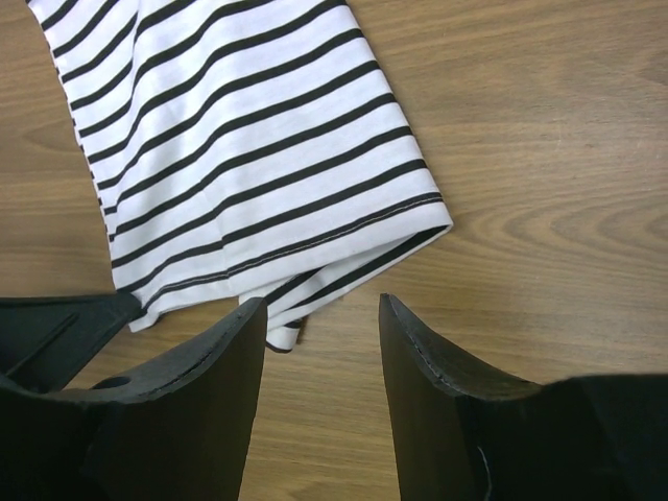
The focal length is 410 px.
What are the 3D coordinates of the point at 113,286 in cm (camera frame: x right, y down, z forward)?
(-15.4, 2.3, 28.4)

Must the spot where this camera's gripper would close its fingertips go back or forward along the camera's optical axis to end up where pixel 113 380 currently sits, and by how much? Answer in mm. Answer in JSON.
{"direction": "back", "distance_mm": 72}

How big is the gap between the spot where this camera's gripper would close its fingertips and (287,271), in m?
0.07

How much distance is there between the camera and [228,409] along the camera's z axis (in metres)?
0.10

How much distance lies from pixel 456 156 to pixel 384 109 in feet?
0.14

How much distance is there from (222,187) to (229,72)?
6.0cm

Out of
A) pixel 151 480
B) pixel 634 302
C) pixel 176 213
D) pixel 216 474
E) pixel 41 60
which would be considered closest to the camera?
pixel 151 480

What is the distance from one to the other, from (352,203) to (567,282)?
0.11 m

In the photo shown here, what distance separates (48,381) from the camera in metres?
0.22

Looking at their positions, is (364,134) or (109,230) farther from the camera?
(109,230)

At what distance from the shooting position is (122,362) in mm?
289

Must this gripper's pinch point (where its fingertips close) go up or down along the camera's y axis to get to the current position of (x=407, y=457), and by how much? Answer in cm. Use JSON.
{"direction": "down", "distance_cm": 2.7}

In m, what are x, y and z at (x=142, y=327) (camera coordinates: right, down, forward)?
(-0.126, 0.048, 0.267)

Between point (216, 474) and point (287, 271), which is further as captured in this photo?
point (287, 271)

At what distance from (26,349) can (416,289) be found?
0.21 m

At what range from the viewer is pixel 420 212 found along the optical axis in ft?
0.63

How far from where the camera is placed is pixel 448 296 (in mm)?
216

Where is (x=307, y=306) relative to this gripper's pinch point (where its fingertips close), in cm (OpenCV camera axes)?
(-1.1, 1.0, 8.1)

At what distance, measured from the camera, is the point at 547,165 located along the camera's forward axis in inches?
7.67

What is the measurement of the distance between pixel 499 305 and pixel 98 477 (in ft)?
0.63

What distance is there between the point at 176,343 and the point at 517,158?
0.23 meters

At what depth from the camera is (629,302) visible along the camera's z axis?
191 millimetres

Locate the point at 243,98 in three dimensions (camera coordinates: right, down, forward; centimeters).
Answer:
(-4.9, -8.2, 21.9)

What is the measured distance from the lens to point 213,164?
231mm

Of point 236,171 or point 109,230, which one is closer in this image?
point 236,171

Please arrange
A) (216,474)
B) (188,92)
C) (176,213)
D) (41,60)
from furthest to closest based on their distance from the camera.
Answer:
(41,60) → (176,213) → (188,92) → (216,474)

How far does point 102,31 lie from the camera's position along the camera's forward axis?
255 mm
